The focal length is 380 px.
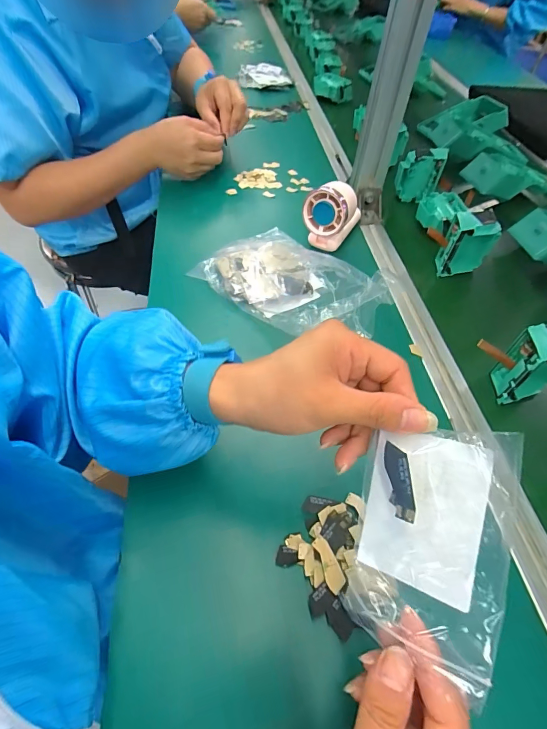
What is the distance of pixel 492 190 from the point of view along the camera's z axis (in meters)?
0.637

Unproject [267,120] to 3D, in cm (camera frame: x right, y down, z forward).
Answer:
(-1.2, -51.7, 81.2)

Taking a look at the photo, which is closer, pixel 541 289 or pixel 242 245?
pixel 242 245

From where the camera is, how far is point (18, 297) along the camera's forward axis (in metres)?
0.226

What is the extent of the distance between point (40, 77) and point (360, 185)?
465 millimetres

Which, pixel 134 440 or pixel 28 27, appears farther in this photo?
pixel 28 27

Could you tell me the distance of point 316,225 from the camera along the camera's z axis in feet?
1.624

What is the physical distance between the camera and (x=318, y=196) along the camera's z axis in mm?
476

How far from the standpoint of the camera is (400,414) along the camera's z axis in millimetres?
209

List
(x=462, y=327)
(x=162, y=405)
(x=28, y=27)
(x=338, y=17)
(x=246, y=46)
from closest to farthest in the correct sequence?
(x=162, y=405) → (x=28, y=27) → (x=462, y=327) → (x=246, y=46) → (x=338, y=17)

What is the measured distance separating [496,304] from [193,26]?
1.107 m

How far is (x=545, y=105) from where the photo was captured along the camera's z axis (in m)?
0.913

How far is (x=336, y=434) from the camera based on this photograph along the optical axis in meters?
0.241

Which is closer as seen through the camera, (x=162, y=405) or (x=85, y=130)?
(x=162, y=405)

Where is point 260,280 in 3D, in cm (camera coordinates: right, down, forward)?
(-1.6, -10.2, 46.7)

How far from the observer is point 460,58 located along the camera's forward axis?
5.240 feet

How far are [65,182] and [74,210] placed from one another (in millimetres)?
56

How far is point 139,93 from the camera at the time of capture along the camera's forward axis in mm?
644

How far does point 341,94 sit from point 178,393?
3.062 feet

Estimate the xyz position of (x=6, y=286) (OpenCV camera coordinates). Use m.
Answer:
(-0.153, -0.045, 0.220)

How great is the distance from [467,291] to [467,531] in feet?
1.788

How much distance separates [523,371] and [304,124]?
728 mm

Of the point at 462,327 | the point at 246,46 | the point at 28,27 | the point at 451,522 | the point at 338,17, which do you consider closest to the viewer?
the point at 451,522
